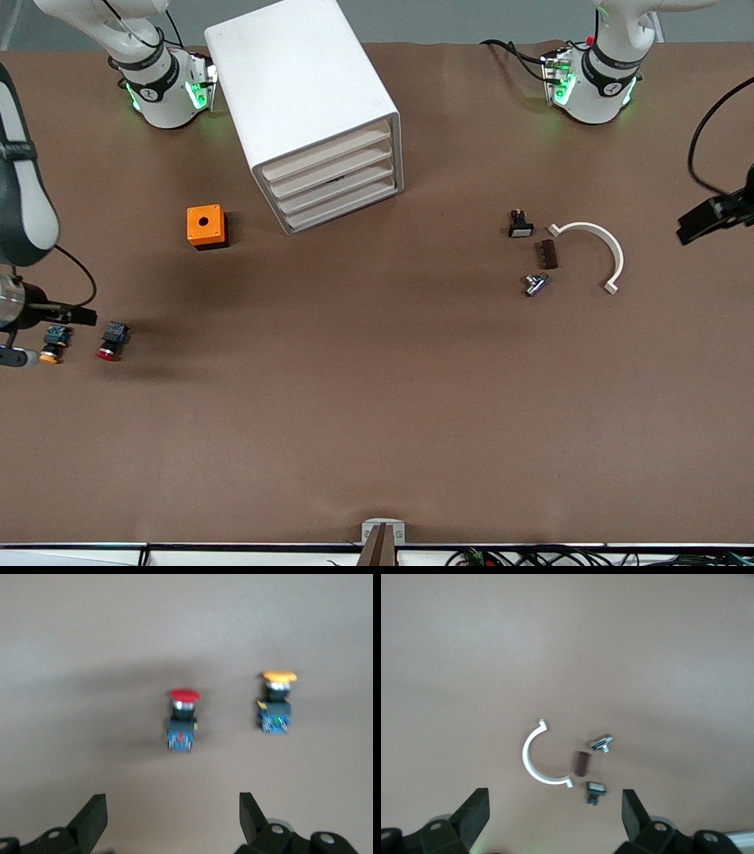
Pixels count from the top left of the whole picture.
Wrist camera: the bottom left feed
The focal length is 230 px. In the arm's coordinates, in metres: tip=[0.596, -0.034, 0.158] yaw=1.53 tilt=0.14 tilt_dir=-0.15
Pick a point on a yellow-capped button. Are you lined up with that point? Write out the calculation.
Yellow-capped button: at (276, 706)
Going straight down, the gripper lands at: (179, 736)
Gap right in the image ≈ 0.121 m
Gap up in the image ≈ 0.038 m
Image right, in the arm's axes = (cos(yaw), sin(yaw)) = (cos(1.53), sin(1.53)) = (0.041, 0.999)
Image up, in the arm's axes = (-sin(yaw), cos(yaw)) = (-0.999, 0.041)
Move = gap right × image right + gap up × image up = 0.121 × (0.041, 0.999) + 0.038 × (-0.999, 0.041) = (-0.033, 0.122) m
Target = tip + move = (0.596, -0.034) + (-0.033, 0.122) = (0.563, 0.088) m
Length of the move = √((-0.033)² + 0.122²) = 0.126 m
Lined up (within 0.02 m)? 0.126 ≥ 0.02, so no
